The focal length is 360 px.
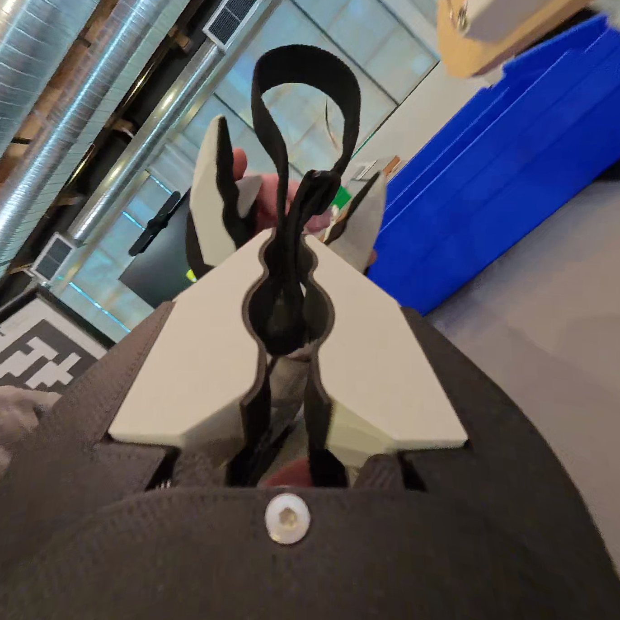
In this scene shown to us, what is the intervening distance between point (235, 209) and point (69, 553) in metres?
0.180

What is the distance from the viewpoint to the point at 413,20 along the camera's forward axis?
13.851 ft

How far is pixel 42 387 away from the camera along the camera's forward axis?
2.293ft

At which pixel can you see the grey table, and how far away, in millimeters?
(556, 421), 211 millimeters

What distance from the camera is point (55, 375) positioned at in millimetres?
720

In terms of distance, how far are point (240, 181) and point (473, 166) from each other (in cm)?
21.5

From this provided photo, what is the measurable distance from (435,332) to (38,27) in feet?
10.247

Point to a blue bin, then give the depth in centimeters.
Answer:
[510, 192], 32.7 centimeters

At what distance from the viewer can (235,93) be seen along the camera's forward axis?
4.573m

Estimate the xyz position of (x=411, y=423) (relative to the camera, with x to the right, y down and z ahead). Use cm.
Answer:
(1.8, 1.9, 7.1)

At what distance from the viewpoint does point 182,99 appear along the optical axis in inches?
156.07

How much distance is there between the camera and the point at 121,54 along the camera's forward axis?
2.617 m

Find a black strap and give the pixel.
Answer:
[260, 98]

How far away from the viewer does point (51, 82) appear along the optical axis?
297.6 cm

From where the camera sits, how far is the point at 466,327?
326 mm

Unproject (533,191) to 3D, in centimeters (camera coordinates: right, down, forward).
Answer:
(19.7, -10.9, 32.7)

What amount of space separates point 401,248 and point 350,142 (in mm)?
205
